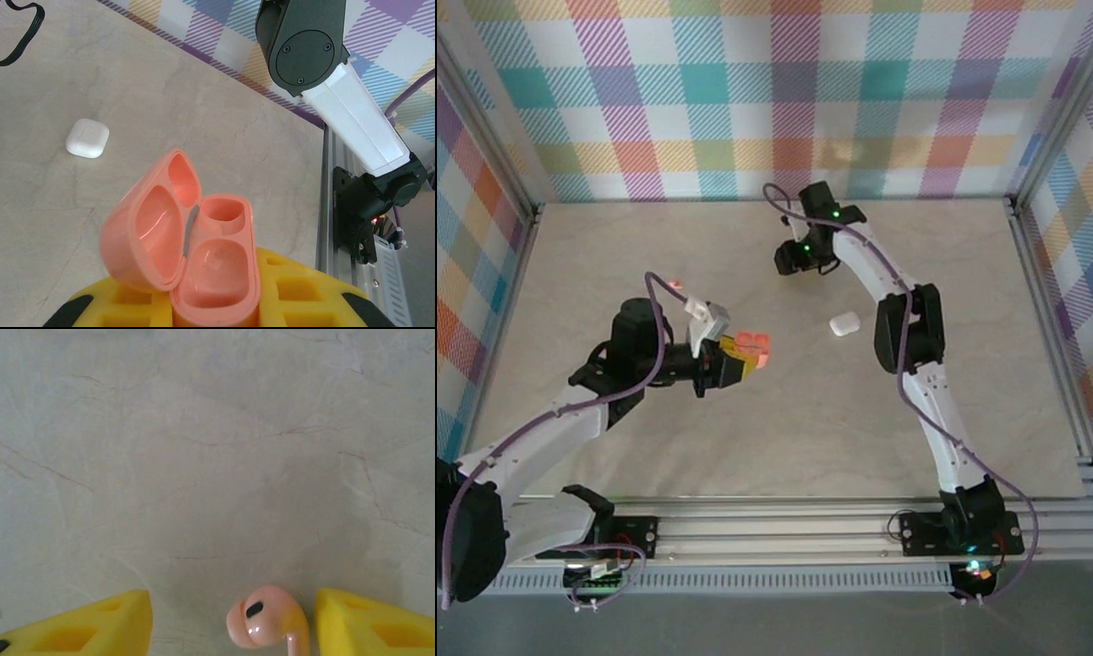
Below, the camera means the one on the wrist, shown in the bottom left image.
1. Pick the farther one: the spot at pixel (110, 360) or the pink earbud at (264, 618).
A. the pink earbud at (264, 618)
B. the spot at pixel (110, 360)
B. the spot at pixel (110, 360)
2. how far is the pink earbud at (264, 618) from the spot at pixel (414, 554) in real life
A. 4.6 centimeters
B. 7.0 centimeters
A. 4.6 centimeters
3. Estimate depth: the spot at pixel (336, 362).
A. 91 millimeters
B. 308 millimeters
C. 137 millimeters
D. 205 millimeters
A. 91 millimeters
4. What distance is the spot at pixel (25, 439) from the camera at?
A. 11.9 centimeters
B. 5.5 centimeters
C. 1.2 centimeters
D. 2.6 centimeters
A. 11.9 centimeters
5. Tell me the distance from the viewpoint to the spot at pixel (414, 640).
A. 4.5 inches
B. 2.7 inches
B. 2.7 inches
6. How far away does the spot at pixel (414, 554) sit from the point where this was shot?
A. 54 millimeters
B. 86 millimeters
B. 86 millimeters
